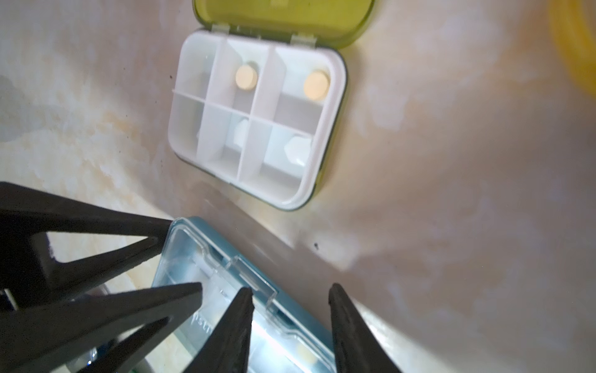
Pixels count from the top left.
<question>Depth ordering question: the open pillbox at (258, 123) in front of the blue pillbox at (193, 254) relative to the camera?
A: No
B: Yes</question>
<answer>B</answer>
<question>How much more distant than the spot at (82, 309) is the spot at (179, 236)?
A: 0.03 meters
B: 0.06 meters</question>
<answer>B</answer>
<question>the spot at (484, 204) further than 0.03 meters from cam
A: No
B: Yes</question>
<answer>B</answer>
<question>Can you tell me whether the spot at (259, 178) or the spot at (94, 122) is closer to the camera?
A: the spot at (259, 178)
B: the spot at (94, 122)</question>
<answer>A</answer>
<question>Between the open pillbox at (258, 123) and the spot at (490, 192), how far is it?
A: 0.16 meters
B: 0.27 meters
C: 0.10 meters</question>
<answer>C</answer>
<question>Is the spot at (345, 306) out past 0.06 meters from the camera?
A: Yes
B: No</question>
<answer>A</answer>
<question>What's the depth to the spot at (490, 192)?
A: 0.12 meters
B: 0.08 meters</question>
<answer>B</answer>
